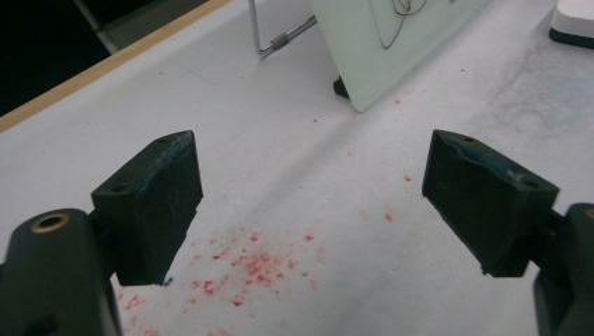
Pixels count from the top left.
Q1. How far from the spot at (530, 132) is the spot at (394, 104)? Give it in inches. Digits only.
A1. 3.3

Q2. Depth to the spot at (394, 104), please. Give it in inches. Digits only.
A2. 8.8

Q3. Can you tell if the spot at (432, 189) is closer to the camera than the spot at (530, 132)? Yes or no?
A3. Yes.

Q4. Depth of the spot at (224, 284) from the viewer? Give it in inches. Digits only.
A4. 6.4

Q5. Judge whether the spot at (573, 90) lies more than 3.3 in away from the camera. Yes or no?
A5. Yes.

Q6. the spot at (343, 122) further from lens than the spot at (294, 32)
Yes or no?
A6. No.

